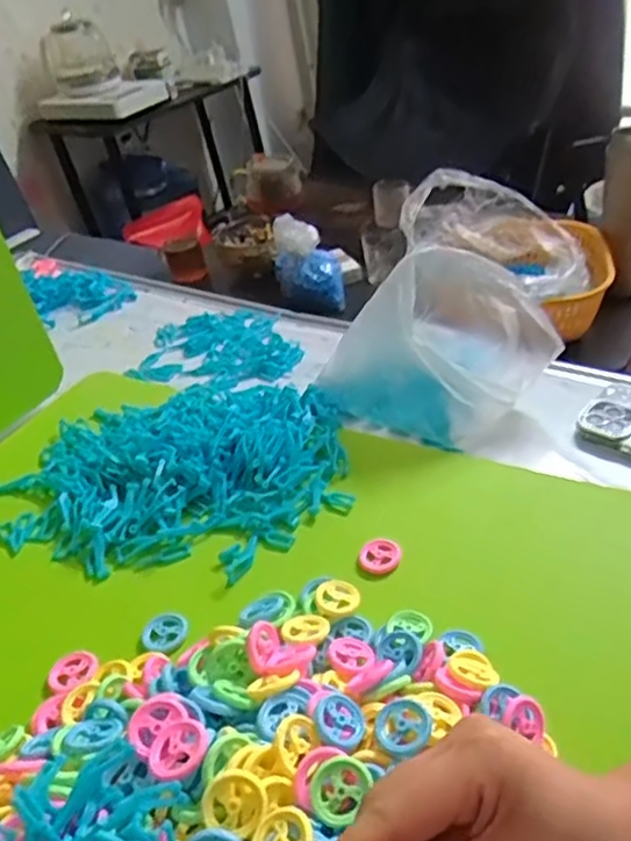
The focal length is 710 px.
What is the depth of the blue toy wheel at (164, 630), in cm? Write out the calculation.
Edge pixels: (141, 633), (188, 633)
Actual span ≈ 3.2 cm
Span in pixels = 188 - 141 = 47 px
Distance from the camera = focal length * actual span / span in pixels = 710 * 3.2 / 47 = 48.3 cm
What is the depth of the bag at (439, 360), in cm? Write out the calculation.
Edge pixels: (500, 266), (368, 425)
Actual span ≈ 18.3 cm
Span in pixels = sqrt((500 - 368)^2 + (425 - 266)^2) = 207 px
Distance from the camera = focal length * actual span / span in pixels = 710 * 18.3 / 207 = 62.8 cm
